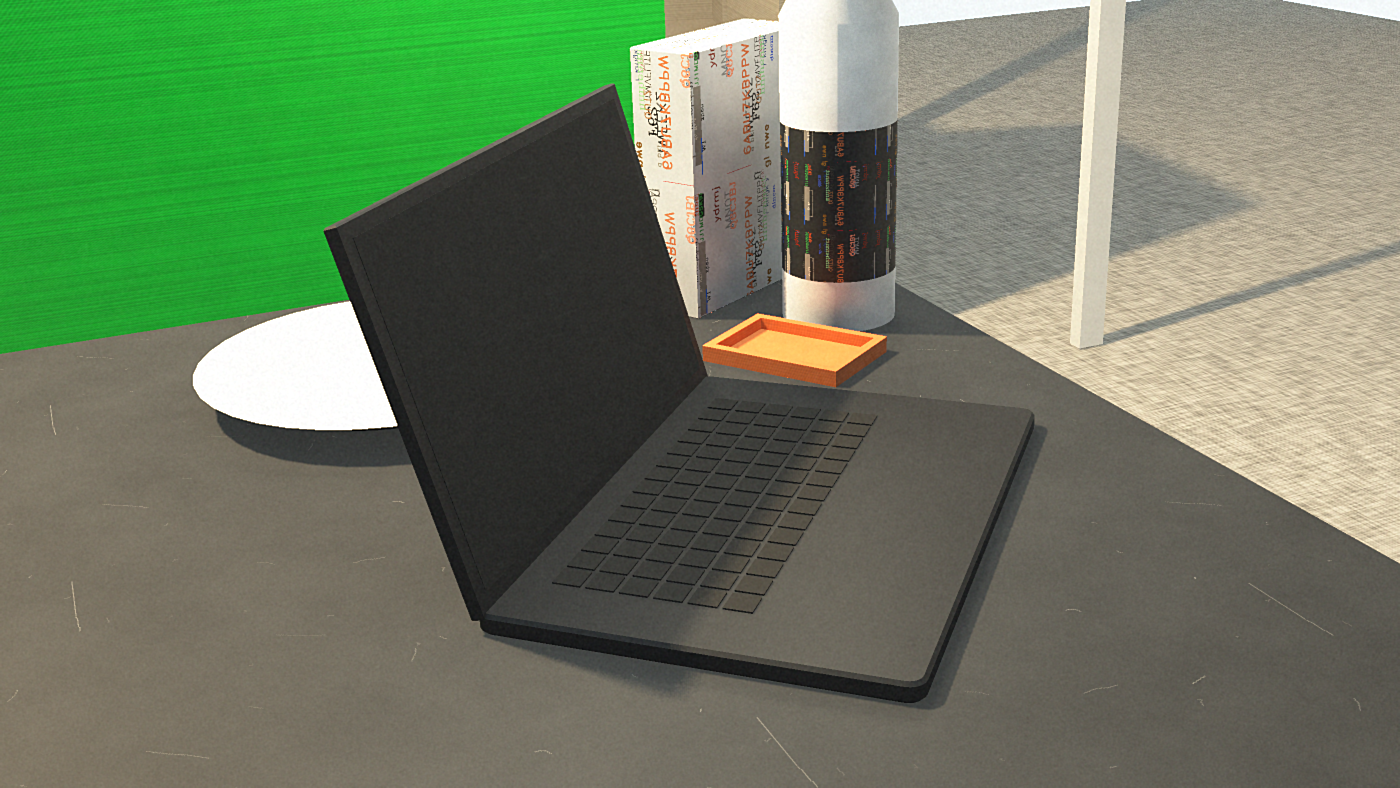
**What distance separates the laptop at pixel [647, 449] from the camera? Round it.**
It's roughly 99 centimetres from the lens.

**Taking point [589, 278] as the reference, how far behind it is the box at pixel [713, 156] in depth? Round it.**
Roughly 25 centimetres farther from the camera.

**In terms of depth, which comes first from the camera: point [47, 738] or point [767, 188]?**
I'd say point [47, 738].

